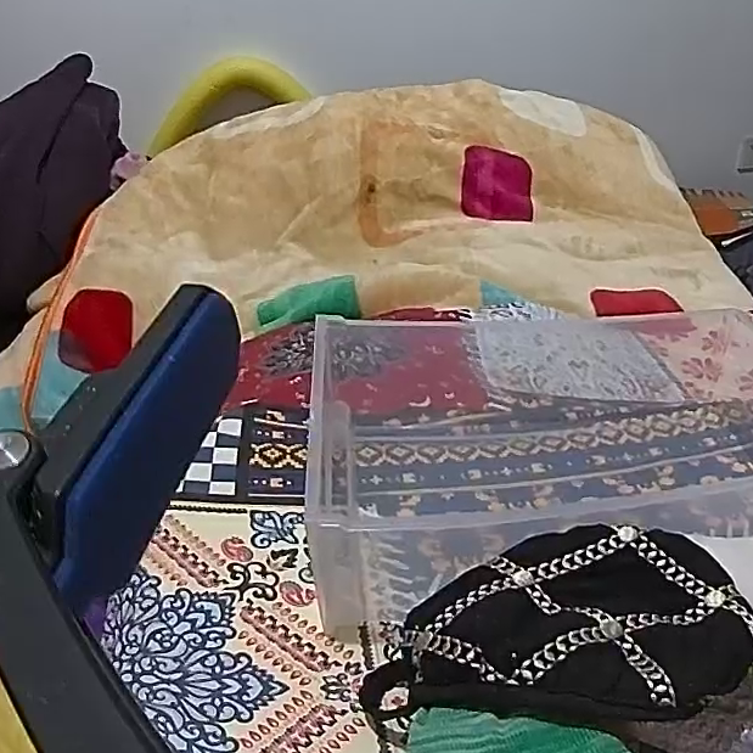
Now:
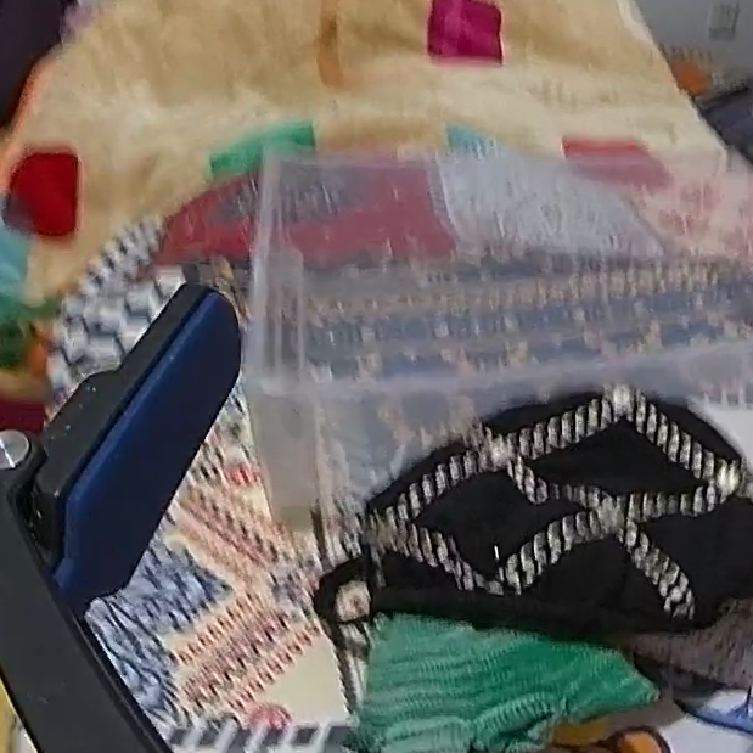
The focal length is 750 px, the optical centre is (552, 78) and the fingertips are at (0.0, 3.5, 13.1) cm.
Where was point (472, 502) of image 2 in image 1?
[496, 617]
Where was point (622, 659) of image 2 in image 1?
[617, 741]
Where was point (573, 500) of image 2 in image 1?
[580, 615]
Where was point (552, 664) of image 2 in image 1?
[560, 744]
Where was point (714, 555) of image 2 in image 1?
[700, 658]
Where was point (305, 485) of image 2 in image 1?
[354, 606]
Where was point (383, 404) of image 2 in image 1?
[423, 538]
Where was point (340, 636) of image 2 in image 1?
[382, 728]
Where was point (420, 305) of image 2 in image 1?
[455, 451]
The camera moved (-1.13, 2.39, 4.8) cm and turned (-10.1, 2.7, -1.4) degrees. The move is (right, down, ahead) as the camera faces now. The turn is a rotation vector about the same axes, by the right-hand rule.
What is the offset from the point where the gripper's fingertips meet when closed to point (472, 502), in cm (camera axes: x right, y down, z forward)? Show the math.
In image 1: (496, 617)
Lens distortion: too large to triangulate
Depth ≈ 18.9 cm
Right of the camera ≈ -2.3 cm
Down from the camera ≈ 12.1 cm
From the fingertips = (right, down, depth) − fingertips = (-2.3, 12.1, 18.9) − (0.0, 3.5, 13.1) = (-2.3, 8.6, 5.8) cm
Between the fingers? no
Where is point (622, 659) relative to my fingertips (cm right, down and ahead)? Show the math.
In image 1: (617, 741)
Lens distortion: too large to triangulate
Depth ≈ 15.2 cm
Right of the camera ≈ 1.8 cm
Down from the camera ≈ 15.2 cm
From the fingertips = (right, down, depth) − fingertips = (1.8, 15.2, 15.2) − (0.0, 3.5, 13.1) = (1.8, 11.7, 2.1) cm
Between the fingers? no
